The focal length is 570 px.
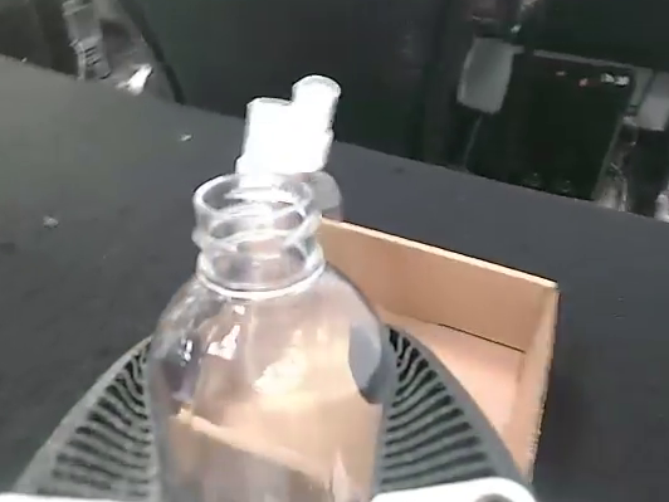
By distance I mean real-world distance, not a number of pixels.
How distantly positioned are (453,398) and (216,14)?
2.222 feet

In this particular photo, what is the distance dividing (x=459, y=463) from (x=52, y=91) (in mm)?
643

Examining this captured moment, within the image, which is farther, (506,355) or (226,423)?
(506,355)

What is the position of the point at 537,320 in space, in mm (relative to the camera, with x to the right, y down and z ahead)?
(104, 35, 301)

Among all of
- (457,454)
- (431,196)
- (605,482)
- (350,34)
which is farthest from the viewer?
(350,34)

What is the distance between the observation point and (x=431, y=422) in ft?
0.322

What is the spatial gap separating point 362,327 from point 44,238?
385mm

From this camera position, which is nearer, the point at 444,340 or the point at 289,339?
the point at 289,339

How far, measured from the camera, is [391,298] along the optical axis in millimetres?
334

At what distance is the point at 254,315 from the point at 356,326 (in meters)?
0.020

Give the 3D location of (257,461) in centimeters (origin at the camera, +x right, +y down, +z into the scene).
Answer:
(-1.4, 3.7, 10.1)

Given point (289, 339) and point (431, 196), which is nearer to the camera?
point (289, 339)

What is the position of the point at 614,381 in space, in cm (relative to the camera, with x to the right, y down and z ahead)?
(14.1, 6.6, 29.9)

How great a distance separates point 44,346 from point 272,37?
47.0 cm

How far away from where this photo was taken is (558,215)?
39.5 cm

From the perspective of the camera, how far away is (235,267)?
10.1cm

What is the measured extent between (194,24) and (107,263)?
16.43 inches

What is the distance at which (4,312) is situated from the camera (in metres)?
0.364

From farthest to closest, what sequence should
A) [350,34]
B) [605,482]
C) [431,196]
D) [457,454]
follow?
1. [350,34]
2. [431,196]
3. [605,482]
4. [457,454]

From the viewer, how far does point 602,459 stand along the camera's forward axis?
0.270 m

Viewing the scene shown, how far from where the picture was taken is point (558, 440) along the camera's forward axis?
27.8cm

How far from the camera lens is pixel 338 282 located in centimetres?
11.3

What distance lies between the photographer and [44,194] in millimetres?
467
